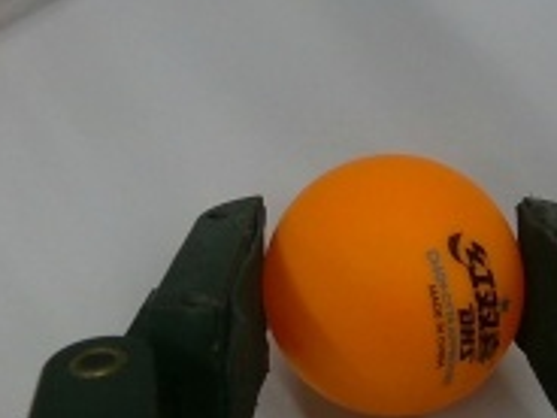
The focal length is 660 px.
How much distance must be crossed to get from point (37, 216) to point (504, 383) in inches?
3.76

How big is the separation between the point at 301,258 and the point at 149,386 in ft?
0.082

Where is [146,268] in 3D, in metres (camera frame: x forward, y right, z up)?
(0.130, -0.025, -0.011)

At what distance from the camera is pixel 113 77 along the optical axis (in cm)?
15.0

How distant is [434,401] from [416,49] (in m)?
0.091

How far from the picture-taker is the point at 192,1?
15.8 centimetres

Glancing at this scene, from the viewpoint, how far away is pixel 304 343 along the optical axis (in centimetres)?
8.2

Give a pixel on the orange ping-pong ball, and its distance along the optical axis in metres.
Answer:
[395,283], 0.072 metres

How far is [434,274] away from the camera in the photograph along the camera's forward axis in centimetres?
7.1

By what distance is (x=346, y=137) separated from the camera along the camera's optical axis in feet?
0.451

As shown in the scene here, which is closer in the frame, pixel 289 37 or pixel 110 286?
pixel 110 286

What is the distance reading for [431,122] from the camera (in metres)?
0.137

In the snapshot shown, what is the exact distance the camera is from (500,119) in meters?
0.136

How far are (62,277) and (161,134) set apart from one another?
0.116 feet

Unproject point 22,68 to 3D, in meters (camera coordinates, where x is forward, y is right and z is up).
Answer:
(0.154, -0.057, 0.032)

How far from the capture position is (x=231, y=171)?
0.449ft

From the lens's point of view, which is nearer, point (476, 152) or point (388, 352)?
point (388, 352)

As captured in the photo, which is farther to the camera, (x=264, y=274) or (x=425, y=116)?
(x=425, y=116)
